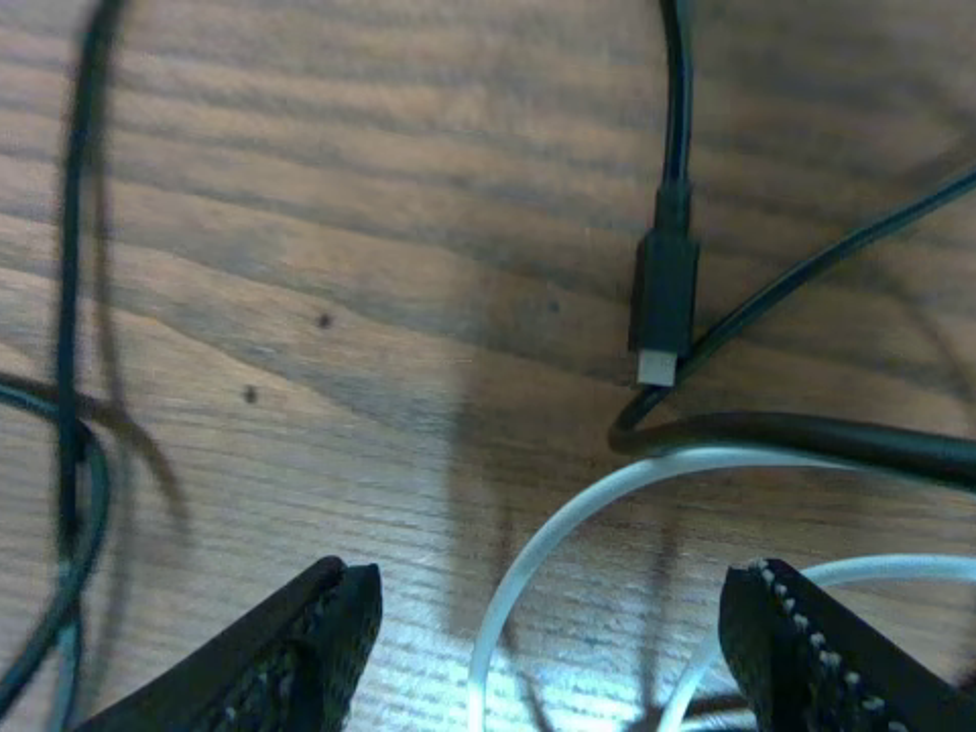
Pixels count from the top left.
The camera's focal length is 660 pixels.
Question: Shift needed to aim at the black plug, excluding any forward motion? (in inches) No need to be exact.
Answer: Right: 1 inch / up: 1 inch.

